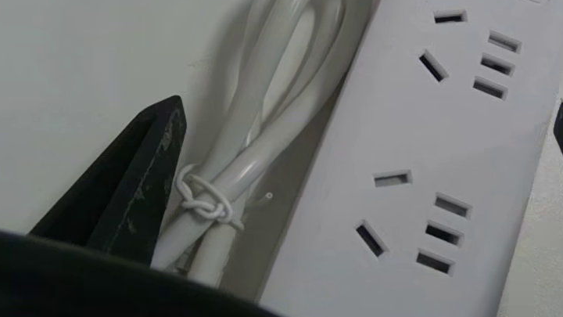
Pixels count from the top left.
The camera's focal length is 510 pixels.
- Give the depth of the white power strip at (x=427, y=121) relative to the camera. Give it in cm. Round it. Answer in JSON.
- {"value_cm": 11}
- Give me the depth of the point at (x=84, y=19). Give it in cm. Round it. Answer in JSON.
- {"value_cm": 14}
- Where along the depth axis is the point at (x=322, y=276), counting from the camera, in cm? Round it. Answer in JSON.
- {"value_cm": 10}
